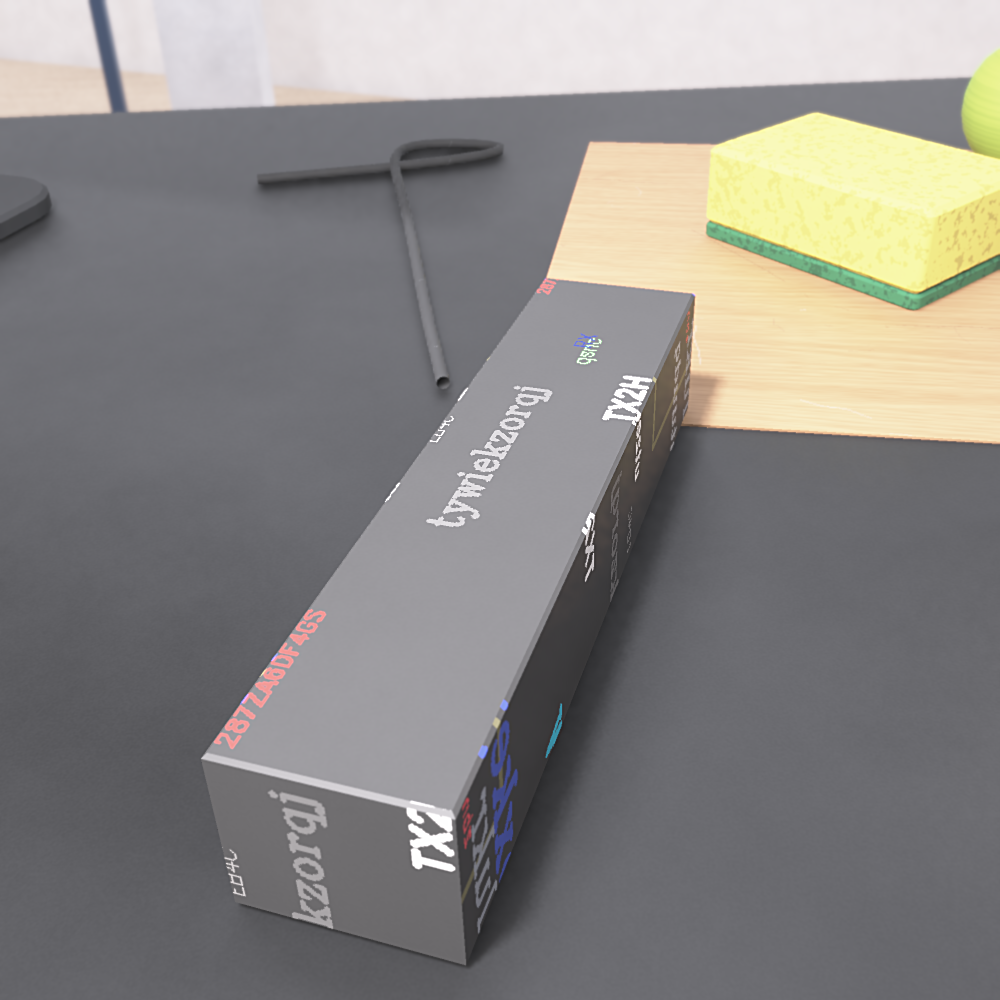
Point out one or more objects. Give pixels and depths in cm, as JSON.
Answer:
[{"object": "box", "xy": [456, 633], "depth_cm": 22.1}]

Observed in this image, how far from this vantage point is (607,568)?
10.87 inches

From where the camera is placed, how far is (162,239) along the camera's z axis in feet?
1.617

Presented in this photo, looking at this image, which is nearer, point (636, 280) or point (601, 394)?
point (601, 394)

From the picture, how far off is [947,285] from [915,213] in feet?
0.114

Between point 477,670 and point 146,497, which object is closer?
point 477,670

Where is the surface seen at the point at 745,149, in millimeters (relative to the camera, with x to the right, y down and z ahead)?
(92, -132, 452)

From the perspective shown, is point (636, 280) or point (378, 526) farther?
point (636, 280)

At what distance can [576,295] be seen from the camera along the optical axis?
0.342 metres

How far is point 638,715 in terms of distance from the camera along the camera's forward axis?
0.844 feet

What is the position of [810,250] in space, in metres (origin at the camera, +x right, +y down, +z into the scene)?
(0.113, -0.091, 0.438)

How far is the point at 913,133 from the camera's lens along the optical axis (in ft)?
1.896

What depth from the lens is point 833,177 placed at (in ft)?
1.390

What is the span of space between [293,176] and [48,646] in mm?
319

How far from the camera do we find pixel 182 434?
36.1cm

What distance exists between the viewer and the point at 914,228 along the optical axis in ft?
1.313

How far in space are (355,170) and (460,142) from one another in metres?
0.059

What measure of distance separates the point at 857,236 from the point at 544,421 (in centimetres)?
19.2
